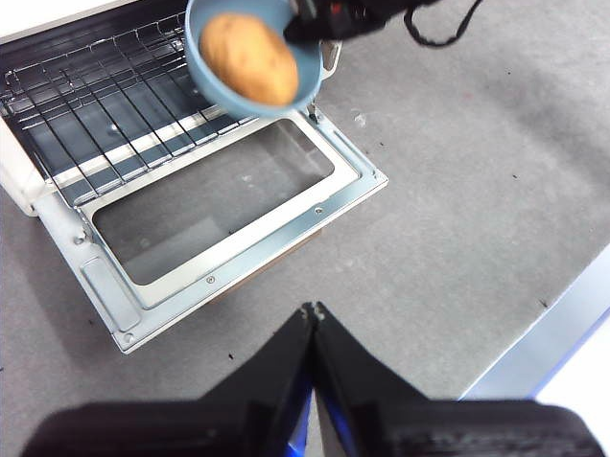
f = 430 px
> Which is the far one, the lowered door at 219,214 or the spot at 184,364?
the lowered door at 219,214
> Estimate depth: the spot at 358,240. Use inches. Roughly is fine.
roughly 18in
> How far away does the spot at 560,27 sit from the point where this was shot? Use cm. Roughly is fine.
roughly 69cm
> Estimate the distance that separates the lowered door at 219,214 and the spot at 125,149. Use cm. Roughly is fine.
roughly 11cm
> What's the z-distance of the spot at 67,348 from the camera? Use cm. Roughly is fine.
roughly 37cm
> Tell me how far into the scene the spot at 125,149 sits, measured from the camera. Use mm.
roughly 419mm
